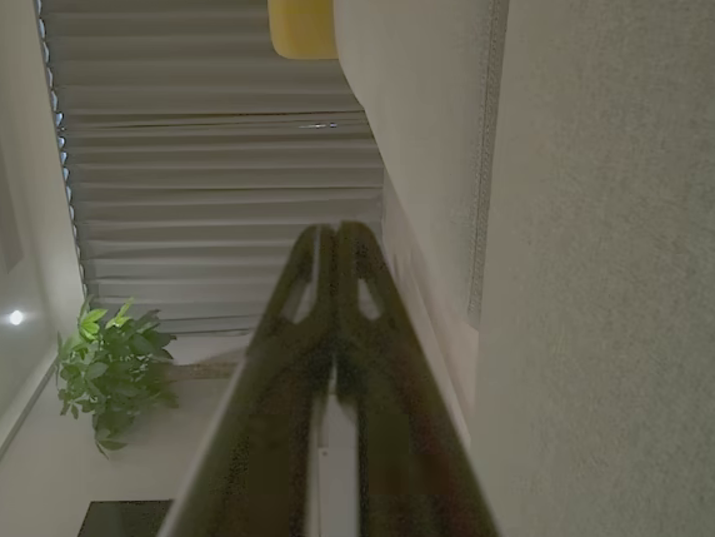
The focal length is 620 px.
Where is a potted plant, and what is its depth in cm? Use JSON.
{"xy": [110, 374], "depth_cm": 328.7}
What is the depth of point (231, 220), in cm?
394.3
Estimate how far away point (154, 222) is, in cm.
390.9
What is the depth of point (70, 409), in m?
3.375
